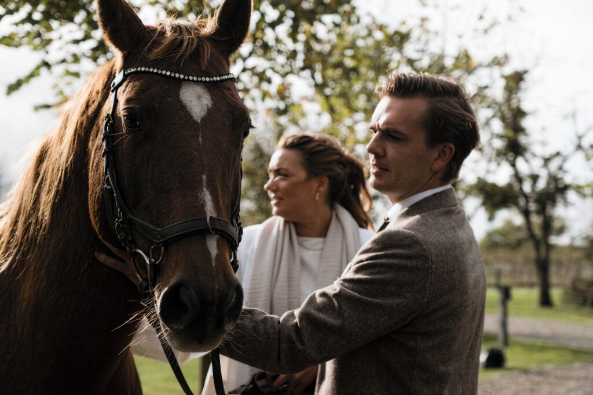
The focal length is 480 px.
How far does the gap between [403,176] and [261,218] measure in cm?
998

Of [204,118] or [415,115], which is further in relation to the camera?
[415,115]

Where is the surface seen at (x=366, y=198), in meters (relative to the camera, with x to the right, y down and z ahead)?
(0.59, 0.00, 4.05)

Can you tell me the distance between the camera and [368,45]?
34.1ft

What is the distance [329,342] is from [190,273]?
2.68 ft

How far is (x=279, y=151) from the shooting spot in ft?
12.2

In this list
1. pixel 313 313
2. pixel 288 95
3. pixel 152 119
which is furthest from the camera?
pixel 288 95

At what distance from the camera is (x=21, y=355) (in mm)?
1955

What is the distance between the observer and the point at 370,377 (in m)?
2.22

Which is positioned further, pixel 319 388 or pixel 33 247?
pixel 319 388

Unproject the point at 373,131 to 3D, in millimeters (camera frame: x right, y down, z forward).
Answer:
(449, -386, 2781)

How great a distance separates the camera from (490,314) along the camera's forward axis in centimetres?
2309

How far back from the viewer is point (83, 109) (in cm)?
216

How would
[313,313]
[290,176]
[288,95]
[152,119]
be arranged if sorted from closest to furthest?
[152,119] → [313,313] → [290,176] → [288,95]

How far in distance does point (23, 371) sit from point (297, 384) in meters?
1.46

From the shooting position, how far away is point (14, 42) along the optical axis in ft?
14.1

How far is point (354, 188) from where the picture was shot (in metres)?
3.97

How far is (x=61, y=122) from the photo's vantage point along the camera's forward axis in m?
2.27

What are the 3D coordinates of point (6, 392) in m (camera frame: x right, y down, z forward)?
(-1.18, 0.79, 1.93)

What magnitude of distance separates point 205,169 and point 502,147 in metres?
23.5

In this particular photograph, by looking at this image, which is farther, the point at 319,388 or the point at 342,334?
the point at 319,388

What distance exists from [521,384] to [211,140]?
994 centimetres

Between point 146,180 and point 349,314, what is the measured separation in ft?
3.47
